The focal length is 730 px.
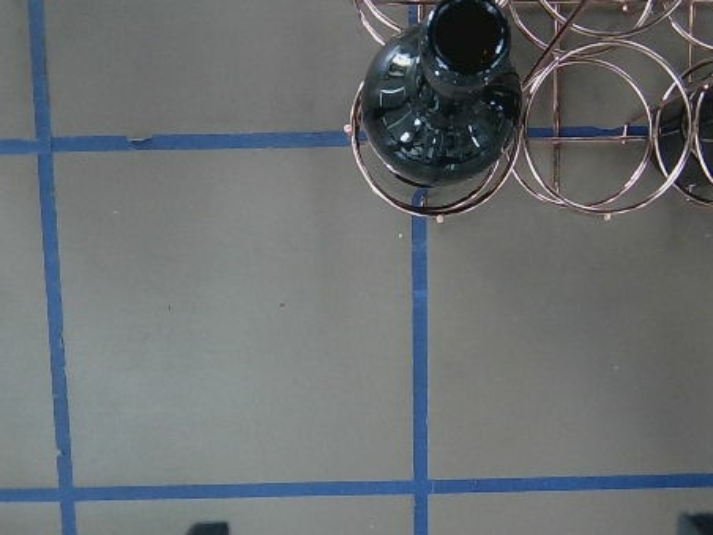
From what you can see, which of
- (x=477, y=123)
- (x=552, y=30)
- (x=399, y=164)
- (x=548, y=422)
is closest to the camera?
(x=477, y=123)

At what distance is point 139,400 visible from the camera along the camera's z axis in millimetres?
506

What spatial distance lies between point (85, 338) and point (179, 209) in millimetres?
109

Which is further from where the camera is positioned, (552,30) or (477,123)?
(552,30)

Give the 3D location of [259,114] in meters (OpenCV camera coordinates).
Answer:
(-0.063, -0.100, 0.478)

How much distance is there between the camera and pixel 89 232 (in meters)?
0.492

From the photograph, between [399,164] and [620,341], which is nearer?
[399,164]

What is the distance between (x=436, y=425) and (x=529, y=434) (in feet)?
0.212

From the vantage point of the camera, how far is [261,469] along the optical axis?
509 mm

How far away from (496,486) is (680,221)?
220mm

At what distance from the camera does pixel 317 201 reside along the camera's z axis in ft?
1.585

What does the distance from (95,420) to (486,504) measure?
10.81 inches

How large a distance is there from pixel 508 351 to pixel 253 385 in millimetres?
175

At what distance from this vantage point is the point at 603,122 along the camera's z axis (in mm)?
466

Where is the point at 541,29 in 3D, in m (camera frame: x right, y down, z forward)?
(0.120, -0.154, 0.463)

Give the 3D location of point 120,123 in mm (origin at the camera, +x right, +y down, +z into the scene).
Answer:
(-153, -93, 482)

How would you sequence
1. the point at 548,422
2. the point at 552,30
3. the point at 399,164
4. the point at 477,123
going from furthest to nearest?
the point at 548,422, the point at 552,30, the point at 399,164, the point at 477,123

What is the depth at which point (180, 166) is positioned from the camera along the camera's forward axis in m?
0.484

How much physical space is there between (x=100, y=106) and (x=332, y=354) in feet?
0.727

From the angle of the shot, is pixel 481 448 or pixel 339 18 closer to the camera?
pixel 339 18

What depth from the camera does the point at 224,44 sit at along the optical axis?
1.551ft

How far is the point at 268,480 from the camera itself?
510mm

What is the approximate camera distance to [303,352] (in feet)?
1.629
